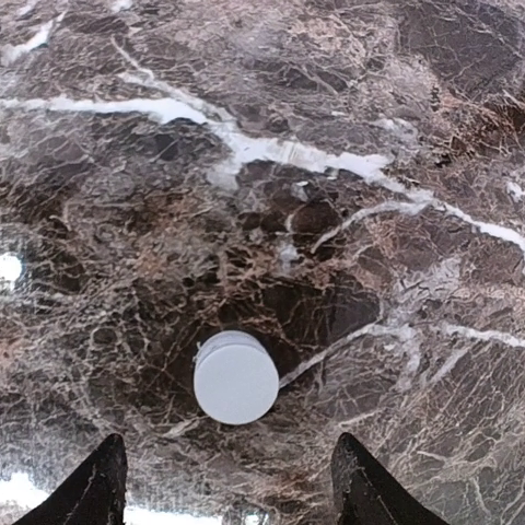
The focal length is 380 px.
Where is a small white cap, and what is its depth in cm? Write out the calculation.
Pixel: (236, 377)
Endpoints: (193, 377), (278, 377)
Size in pixels = 278 - 193 = 85 px
Actual size ≈ 2.3 cm
Depth = focal length × actual size / size in pixels = 380 × 2.3 / 85 = 10.3 cm
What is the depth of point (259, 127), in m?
0.121
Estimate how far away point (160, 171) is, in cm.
11.9
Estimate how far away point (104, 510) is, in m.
0.076
